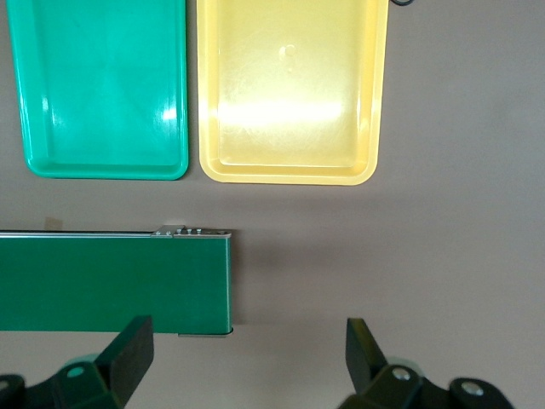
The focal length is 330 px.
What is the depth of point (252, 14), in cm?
48.0
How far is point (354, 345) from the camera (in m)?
0.13
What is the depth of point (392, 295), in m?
0.55
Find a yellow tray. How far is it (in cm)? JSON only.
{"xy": [292, 68], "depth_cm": 49.3}
